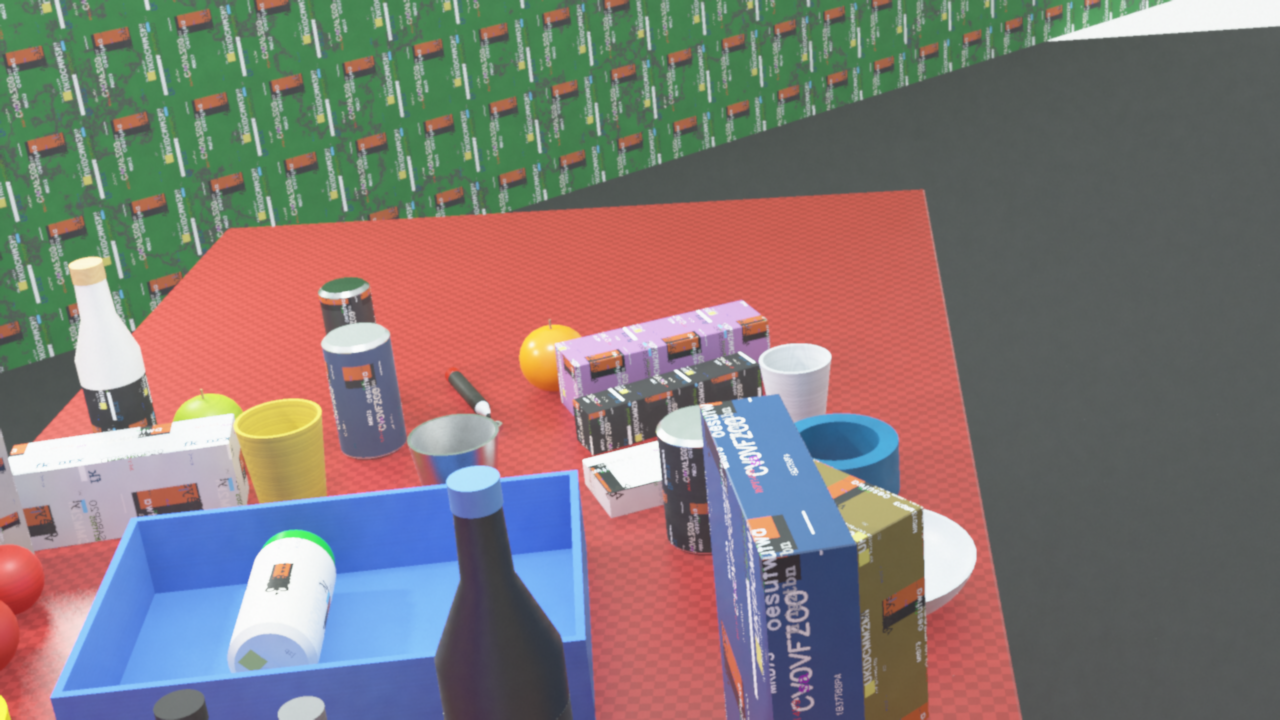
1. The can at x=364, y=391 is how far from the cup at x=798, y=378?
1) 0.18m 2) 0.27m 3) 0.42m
3
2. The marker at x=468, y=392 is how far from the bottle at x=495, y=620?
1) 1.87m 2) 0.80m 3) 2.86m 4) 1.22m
2
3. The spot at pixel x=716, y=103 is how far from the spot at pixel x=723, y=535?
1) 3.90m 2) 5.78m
1
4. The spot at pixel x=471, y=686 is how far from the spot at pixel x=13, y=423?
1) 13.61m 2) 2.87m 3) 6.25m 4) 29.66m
2
